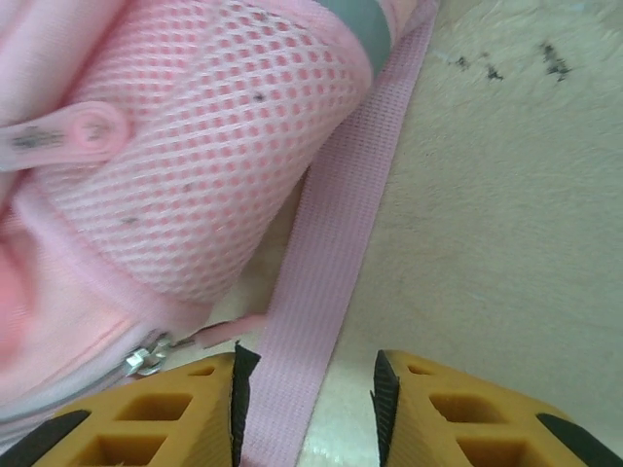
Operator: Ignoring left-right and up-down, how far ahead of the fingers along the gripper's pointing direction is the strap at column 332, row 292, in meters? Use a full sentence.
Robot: Along the gripper's pointing direction, the strap at column 332, row 292 lies ahead of the fingertips by 0.034 m.
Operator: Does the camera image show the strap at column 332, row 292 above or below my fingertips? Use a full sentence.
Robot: In the camera image, the strap at column 332, row 292 is above the fingertips.
